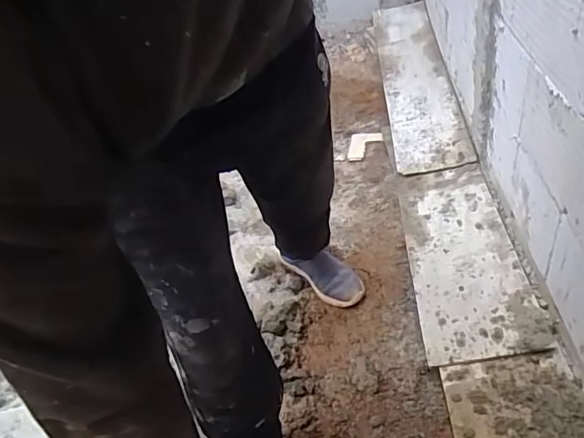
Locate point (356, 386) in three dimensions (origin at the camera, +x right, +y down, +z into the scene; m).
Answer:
(0.143, 0.367, 1.104)

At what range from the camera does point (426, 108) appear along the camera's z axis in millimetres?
1809

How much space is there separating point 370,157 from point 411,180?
225 mm

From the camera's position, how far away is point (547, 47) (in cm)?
96.3

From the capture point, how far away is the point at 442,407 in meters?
1.001

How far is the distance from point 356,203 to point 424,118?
435mm

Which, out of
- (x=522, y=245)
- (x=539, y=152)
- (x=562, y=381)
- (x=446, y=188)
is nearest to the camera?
(x=562, y=381)

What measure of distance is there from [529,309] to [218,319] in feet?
2.484

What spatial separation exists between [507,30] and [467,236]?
0.516 meters

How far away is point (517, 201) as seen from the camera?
4.000 feet

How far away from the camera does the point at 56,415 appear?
1.297 ft

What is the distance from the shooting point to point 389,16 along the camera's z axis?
7.669ft

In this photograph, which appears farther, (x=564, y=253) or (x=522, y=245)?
(x=522, y=245)

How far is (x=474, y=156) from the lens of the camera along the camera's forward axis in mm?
1531

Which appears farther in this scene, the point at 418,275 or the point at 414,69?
the point at 414,69

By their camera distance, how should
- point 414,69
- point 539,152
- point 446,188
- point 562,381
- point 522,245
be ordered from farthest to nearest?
point 414,69, point 446,188, point 522,245, point 539,152, point 562,381

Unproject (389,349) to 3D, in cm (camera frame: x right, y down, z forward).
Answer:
(22.6, 30.3, 116.3)

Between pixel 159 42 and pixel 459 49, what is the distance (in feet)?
5.428

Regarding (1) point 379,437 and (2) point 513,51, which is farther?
(2) point 513,51

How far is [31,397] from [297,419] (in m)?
0.784

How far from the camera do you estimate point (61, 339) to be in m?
0.336

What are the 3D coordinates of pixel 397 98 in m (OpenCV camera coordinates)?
(0.403, -0.456, 1.904)

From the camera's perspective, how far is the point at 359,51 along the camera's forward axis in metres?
2.340
